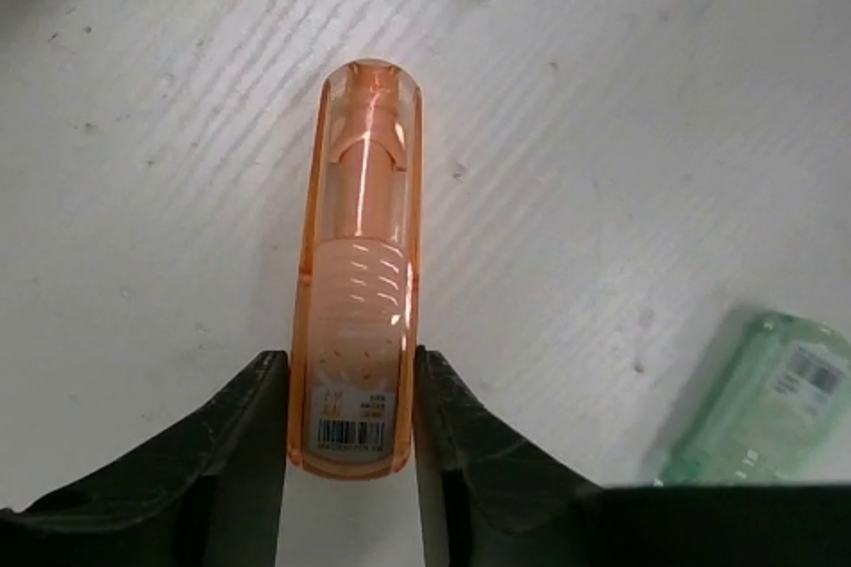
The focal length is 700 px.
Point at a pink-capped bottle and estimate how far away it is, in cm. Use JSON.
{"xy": [356, 304], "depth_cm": 13.8}
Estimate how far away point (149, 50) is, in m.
0.154
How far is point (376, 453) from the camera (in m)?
0.090
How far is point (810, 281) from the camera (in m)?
0.167
